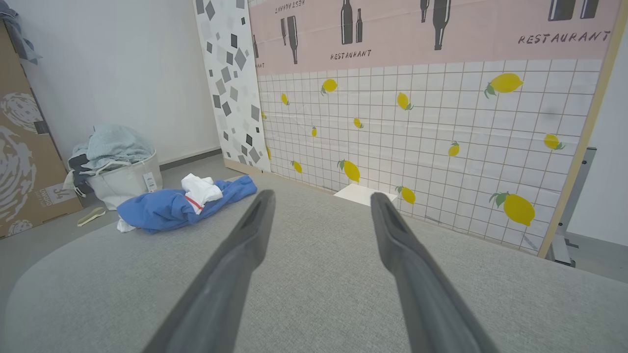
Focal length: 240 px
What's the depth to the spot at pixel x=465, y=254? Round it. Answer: 33 cm
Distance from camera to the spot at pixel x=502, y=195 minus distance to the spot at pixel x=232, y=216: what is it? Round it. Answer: 28 cm
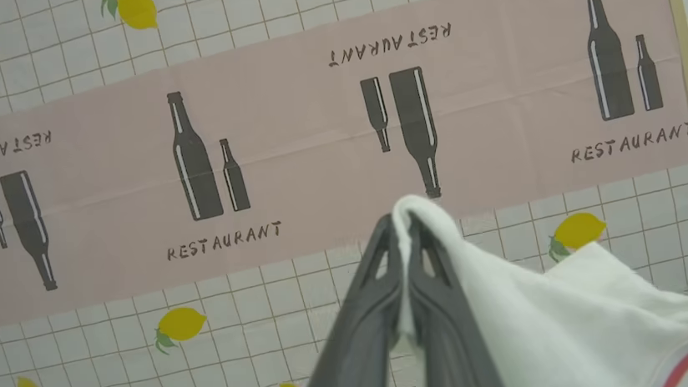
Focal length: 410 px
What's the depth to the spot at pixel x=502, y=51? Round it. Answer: 53 cm
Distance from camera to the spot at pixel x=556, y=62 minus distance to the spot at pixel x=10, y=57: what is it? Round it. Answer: -9 cm
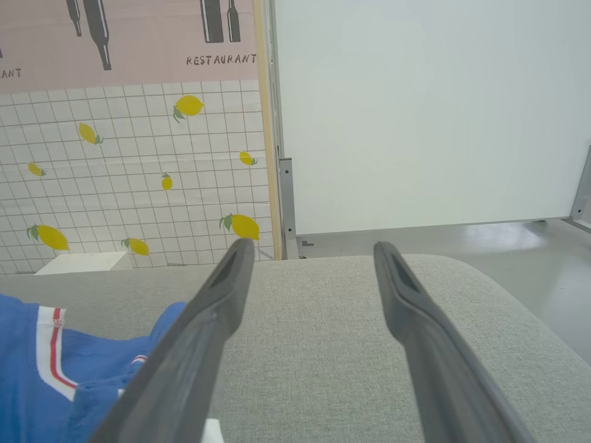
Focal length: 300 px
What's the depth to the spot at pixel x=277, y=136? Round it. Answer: 94 cm
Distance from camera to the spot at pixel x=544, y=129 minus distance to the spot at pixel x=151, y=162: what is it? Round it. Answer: 17 cm
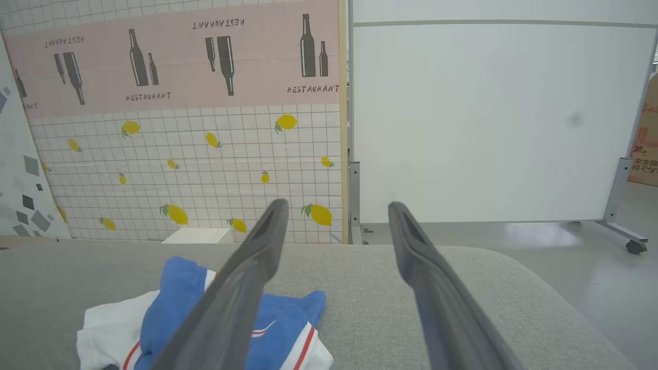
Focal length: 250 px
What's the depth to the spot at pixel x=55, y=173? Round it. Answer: 102 cm
